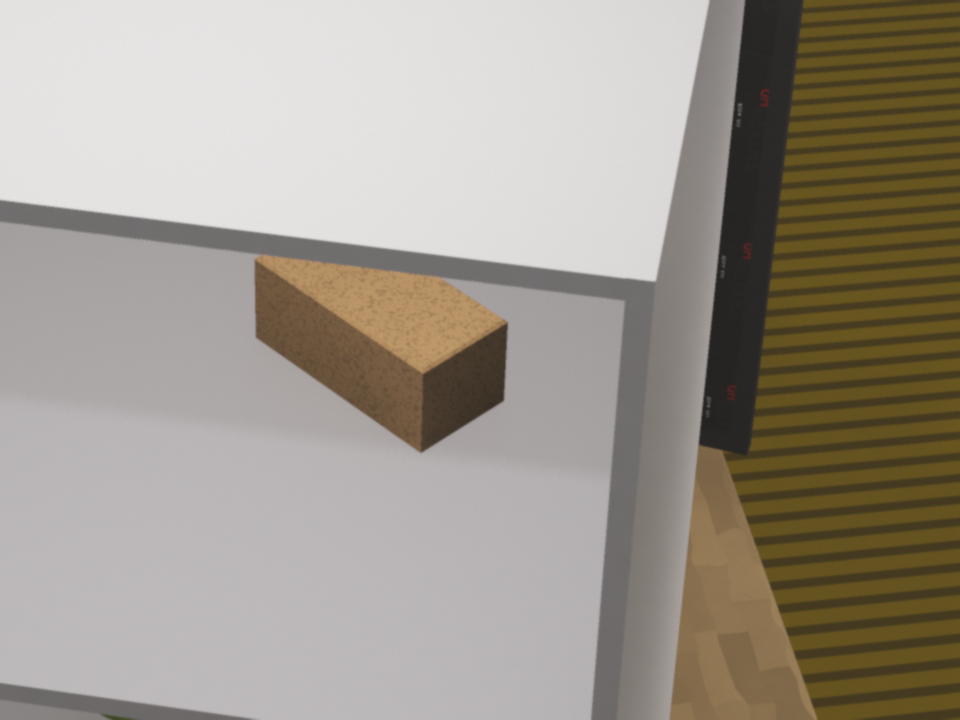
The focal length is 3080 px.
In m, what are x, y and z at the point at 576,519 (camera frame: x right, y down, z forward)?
(0.023, 0.038, 0.738)

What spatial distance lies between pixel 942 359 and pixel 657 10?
243.2 cm

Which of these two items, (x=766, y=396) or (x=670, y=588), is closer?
(x=670, y=588)

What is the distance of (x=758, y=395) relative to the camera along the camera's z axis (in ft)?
9.85

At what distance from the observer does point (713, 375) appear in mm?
1416

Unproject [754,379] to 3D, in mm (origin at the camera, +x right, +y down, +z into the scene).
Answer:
(126, 9, 1411)

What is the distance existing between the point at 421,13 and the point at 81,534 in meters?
0.16

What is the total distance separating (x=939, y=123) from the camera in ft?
11.05

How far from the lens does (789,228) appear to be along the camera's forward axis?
3212 millimetres

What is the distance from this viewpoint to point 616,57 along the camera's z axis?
64.7cm

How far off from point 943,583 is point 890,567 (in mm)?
50

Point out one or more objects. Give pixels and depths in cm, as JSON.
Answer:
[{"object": "box", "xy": [385, 343], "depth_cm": 74.4}]

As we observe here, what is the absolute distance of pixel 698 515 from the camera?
5.111 ft

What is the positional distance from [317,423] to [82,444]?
58 mm

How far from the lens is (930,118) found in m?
3.37

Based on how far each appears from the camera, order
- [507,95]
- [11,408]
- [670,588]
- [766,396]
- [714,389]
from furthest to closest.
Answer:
[766,396], [714,389], [670,588], [11,408], [507,95]

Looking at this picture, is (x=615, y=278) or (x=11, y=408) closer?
(x=615, y=278)

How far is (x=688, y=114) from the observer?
25.05 inches
